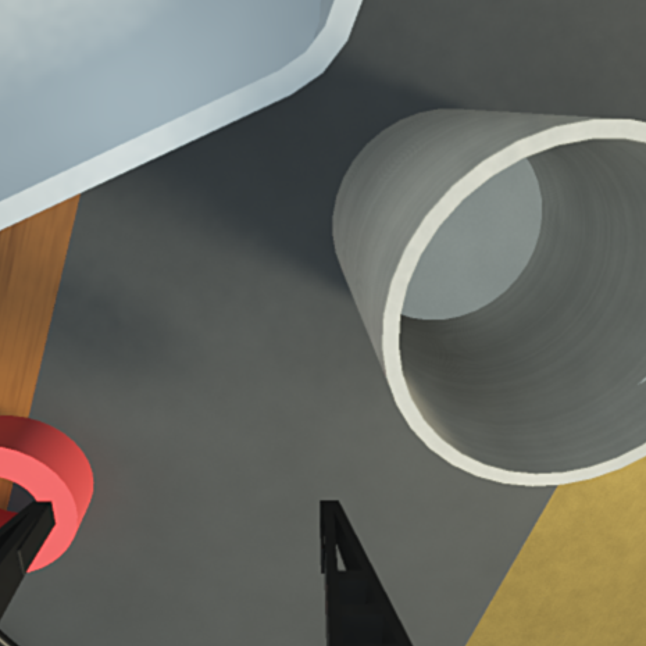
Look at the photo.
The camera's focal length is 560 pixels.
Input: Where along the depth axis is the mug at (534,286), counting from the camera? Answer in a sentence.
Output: The distance from the camera to the mug at (534,286) comes out to 18.5 centimeters.
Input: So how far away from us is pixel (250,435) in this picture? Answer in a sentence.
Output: As far as I can tell, pixel (250,435) is 21.6 centimeters from the camera.
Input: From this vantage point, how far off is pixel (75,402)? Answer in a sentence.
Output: The distance from the camera to pixel (75,402) comes out to 20.4 centimeters.
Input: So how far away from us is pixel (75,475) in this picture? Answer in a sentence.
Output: The distance from the camera to pixel (75,475) comes out to 20.2 centimeters.
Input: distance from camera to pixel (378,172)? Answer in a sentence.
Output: Pixel (378,172) appears at a camera distance of 14.2 centimeters.
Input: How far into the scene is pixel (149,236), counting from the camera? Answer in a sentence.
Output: The estimated depth of pixel (149,236) from the camera is 18.4 centimeters.
